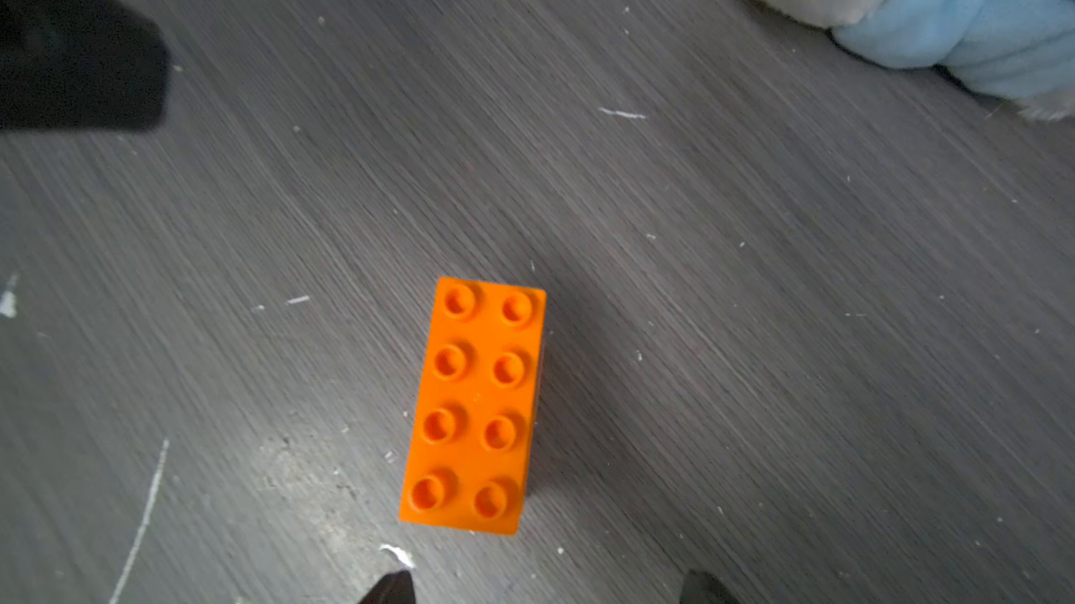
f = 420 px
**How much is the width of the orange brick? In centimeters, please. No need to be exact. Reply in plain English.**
Approximately 3 centimetres.

